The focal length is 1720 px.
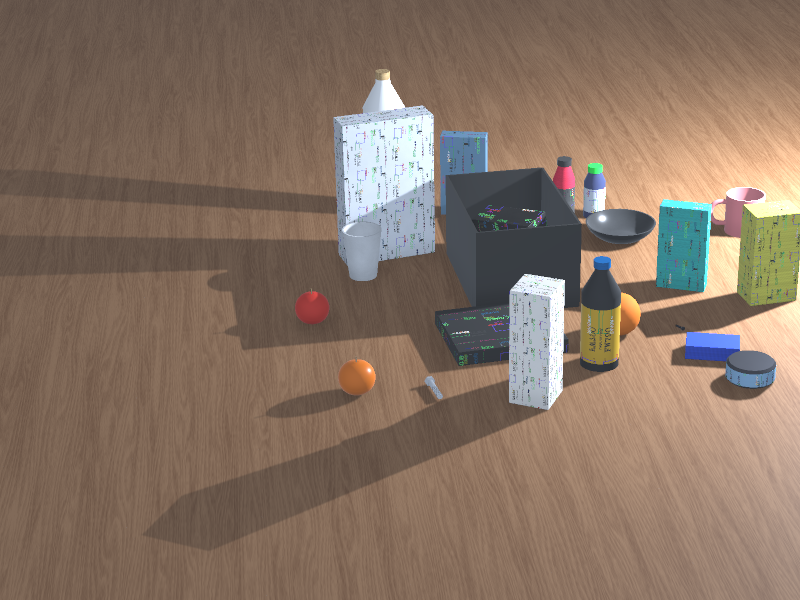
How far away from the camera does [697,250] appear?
3.266 meters

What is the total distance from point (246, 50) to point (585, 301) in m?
2.083

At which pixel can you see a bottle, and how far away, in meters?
[594,190], 3.607 meters

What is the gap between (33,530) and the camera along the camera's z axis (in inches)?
101.99

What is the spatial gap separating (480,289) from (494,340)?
0.535 ft

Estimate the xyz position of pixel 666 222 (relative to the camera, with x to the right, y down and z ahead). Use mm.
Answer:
(507, -147, 3262)

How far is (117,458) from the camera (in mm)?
2778

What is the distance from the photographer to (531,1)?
16.982ft

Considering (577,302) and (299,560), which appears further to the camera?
(577,302)

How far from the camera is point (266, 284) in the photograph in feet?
11.071

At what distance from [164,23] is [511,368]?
98.80 inches

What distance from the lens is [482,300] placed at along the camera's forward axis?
126.52 inches

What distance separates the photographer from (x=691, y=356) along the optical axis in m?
3.046

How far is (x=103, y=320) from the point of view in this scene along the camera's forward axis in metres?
3.243

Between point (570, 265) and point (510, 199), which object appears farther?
point (510, 199)

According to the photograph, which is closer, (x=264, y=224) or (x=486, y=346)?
(x=486, y=346)

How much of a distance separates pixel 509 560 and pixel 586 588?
5.03 inches

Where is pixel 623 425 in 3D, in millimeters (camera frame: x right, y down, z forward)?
(370, 208, 2840)
